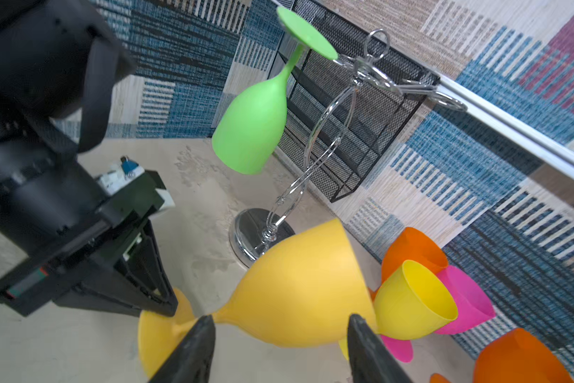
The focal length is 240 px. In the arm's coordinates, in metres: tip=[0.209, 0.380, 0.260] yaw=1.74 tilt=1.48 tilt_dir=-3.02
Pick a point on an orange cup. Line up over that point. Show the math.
Orange cup: at (520, 378)
Going straight down, the gripper lands: below the image
Error right in the image ~ 0.410 m
Error up in the image ~ 0.097 m
Image right, in the arm's axes = (cos(yaw), sin(yaw)) = (cos(1.74), sin(1.74)) = (-0.168, 0.986)
Image up, in the arm's axes = (-sin(yaw), cos(yaw)) = (-0.986, -0.168)
Move = error right * image right + error up * image up = 0.410 * (-0.168, 0.986) + 0.097 * (-0.986, -0.168) = (-0.165, 0.388) m
Target = tip + move = (0.209, 0.380) + (-0.165, 0.388) = (0.044, 0.768) m
Length of the move = sqrt((-0.165)**2 + 0.388**2) = 0.422 m
Lined up already (within 0.02 m)? 0.422 >= 0.02, so no
